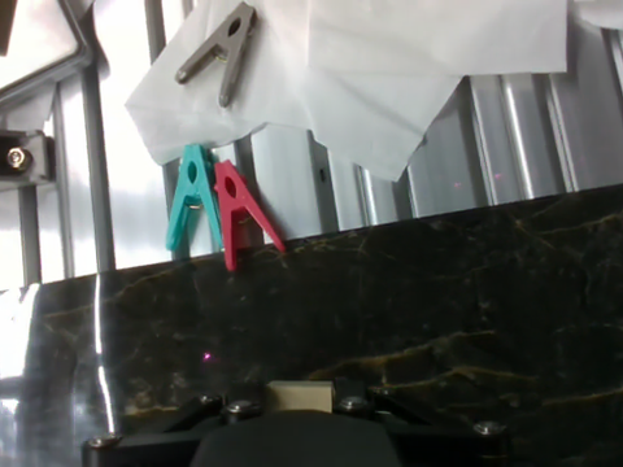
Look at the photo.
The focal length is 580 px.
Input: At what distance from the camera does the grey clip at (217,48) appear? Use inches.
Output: Roughly 12.3 inches.
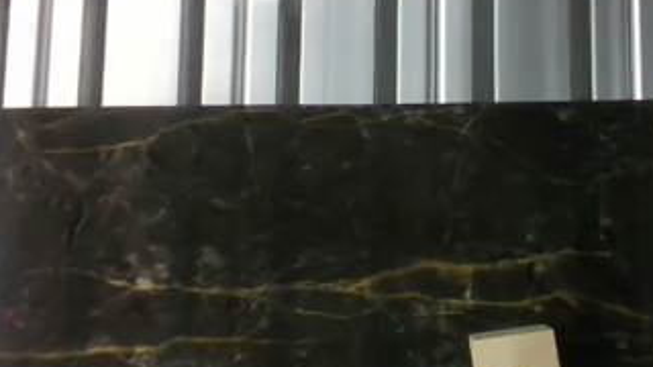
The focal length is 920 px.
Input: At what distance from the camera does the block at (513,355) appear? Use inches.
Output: Roughly 13.1 inches.
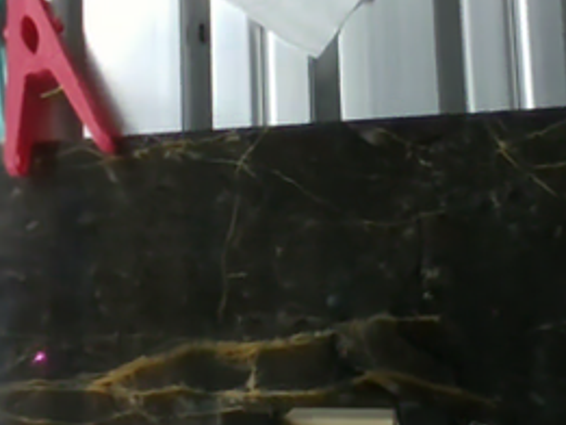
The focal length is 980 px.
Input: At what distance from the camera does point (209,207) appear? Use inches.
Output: Roughly 11.8 inches.
